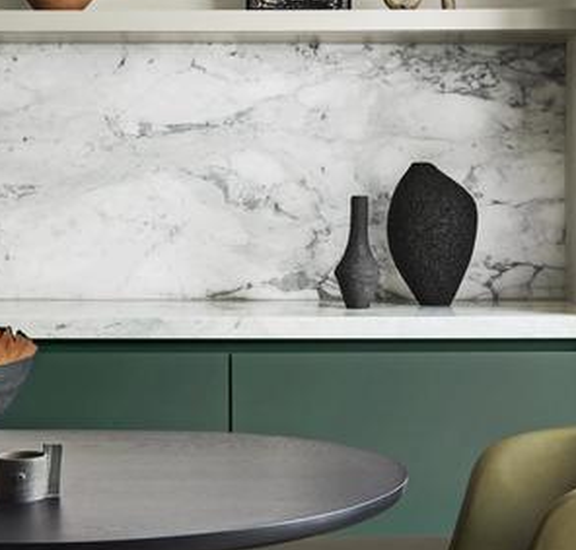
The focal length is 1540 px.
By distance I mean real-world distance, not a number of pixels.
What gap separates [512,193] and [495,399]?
0.86 metres

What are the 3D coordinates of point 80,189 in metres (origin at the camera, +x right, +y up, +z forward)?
(-0.61, 0.25, 4.56)

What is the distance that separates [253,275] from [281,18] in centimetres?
79

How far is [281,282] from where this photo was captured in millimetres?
4565

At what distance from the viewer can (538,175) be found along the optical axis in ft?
14.9

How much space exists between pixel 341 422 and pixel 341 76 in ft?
3.75

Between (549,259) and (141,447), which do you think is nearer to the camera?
(141,447)

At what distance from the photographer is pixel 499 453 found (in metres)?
2.54

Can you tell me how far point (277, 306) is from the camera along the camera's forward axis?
4.45 meters

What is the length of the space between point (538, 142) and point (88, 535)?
2.95 metres

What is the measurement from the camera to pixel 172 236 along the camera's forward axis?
4.56m

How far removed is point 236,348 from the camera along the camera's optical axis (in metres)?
3.94

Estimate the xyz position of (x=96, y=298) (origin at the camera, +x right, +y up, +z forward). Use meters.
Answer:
(-0.57, -0.07, 4.57)

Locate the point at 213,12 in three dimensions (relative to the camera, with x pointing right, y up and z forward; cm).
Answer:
(-20, 70, 419)

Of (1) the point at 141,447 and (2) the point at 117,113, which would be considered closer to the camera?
(1) the point at 141,447

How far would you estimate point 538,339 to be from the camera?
12.7ft

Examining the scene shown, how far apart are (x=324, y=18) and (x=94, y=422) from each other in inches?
49.1

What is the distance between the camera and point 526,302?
4.46m

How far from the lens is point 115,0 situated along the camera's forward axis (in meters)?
4.57

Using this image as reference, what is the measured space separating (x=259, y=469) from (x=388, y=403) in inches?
64.3

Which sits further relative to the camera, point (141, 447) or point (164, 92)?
point (164, 92)
